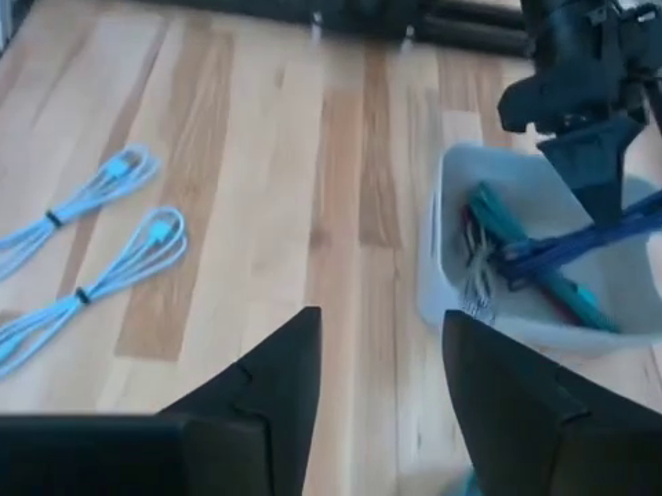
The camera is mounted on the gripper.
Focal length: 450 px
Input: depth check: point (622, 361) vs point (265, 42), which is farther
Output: Point (265, 42), by depth.
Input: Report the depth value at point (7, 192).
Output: 374 mm.
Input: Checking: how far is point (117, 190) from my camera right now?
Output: Around 383 mm.
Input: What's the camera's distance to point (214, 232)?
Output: Depth: 380 mm.
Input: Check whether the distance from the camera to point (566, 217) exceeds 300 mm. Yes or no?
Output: yes
